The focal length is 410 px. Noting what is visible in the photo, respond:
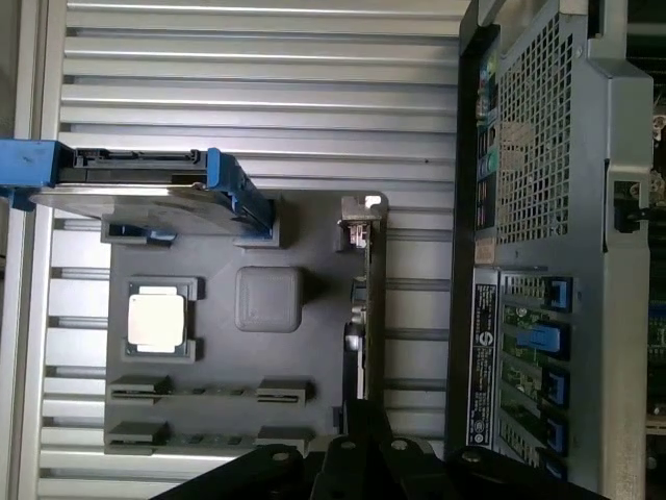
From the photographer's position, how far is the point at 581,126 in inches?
6.88

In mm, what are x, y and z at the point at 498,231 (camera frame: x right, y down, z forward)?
(108, -15, 265)

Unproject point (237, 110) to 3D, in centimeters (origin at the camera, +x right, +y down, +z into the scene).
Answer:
(-7.7, -11.7, 33.3)

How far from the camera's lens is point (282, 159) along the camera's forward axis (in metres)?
0.331

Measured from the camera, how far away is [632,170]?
0.155m

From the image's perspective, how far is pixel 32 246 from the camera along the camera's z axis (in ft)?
1.095

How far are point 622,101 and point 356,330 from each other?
0.559ft

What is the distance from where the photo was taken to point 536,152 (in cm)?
21.8

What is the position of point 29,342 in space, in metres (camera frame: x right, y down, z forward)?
(-0.244, 0.070, 0.326)

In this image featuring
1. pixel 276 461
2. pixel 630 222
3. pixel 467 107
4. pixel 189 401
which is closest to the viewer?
pixel 276 461

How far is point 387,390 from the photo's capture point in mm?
322

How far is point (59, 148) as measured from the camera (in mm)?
173

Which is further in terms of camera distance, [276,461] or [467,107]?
[467,107]

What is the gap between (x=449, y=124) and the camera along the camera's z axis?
33.1cm

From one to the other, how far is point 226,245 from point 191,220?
0.256 ft

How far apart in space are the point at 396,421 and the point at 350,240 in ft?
0.491

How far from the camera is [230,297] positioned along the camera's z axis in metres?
0.320

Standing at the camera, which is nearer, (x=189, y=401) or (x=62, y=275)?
(x=189, y=401)

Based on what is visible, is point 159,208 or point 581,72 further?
point 159,208

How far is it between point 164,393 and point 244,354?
62 millimetres

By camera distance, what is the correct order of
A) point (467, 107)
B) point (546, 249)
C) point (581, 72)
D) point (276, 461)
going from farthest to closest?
1. point (467, 107)
2. point (546, 249)
3. point (581, 72)
4. point (276, 461)

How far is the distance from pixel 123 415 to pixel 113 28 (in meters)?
0.314

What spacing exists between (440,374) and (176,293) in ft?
0.702
